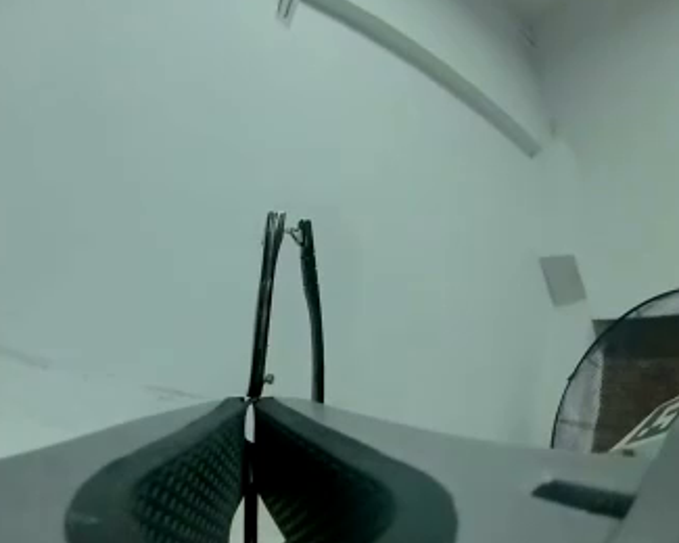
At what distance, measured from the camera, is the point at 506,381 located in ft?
3.51

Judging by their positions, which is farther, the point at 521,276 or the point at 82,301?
the point at 521,276

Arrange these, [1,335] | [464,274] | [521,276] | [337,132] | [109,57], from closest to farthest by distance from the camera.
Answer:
[1,335] < [109,57] < [337,132] < [464,274] < [521,276]

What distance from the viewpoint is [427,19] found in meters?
0.98

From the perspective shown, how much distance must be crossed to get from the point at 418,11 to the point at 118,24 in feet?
3.34

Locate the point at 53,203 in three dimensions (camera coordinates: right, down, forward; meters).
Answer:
(-0.483, -0.113, 0.387)

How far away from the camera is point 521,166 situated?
129.6 cm

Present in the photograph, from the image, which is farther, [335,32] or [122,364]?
[335,32]

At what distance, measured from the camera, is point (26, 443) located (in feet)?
1.09

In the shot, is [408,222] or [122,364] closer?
[122,364]

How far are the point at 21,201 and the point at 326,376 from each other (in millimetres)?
691

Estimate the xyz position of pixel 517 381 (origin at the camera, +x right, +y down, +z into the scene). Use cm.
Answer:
(64.5, 38.8, 111.2)

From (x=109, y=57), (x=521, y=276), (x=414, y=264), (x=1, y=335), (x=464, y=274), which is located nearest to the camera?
(x=1, y=335)

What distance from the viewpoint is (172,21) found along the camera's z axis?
1.726 ft

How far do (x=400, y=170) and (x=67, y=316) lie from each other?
2.770 ft

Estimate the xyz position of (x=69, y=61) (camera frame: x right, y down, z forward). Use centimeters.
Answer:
(-51.3, -43.0, 39.6)

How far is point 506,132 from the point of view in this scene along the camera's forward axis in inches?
49.61

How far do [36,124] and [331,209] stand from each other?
0.64 meters

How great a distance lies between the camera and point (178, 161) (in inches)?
20.62

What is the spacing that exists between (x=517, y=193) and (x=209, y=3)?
1251 mm

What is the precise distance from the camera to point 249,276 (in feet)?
1.94

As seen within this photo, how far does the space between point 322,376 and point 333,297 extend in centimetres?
16.9

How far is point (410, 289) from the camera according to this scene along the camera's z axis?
827 mm
